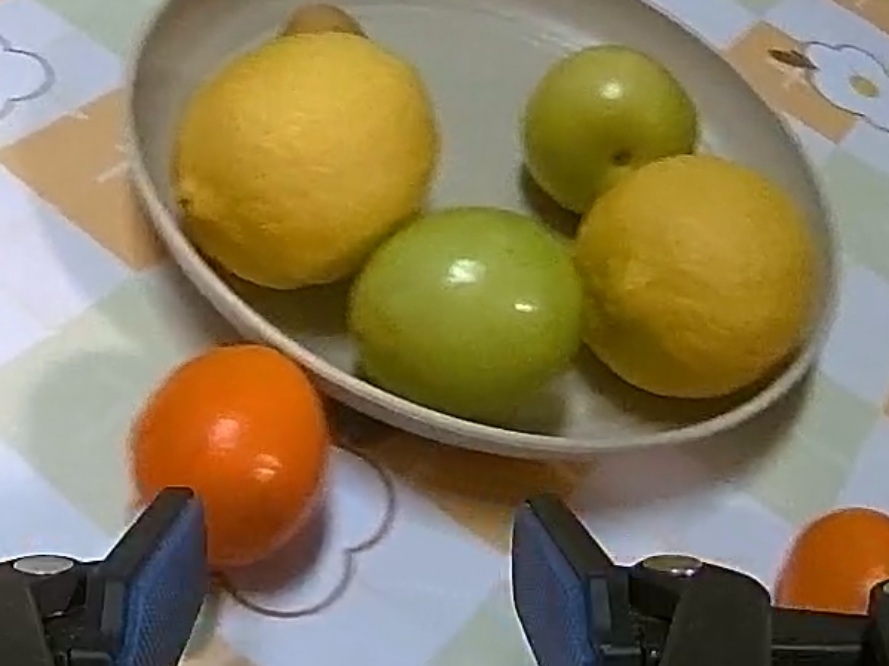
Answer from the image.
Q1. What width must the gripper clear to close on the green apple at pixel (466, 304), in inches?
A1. 1.9 in.

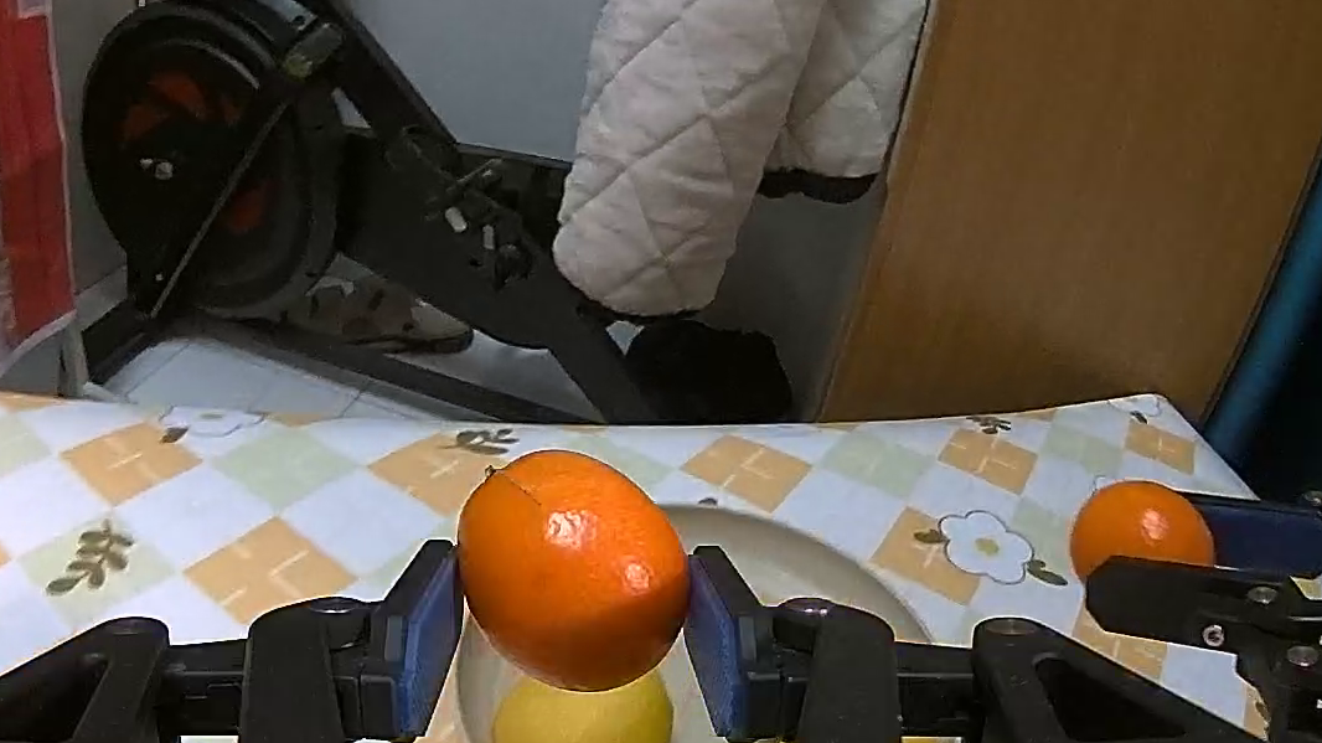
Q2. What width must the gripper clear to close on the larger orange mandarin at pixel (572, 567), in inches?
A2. 1.6 in.

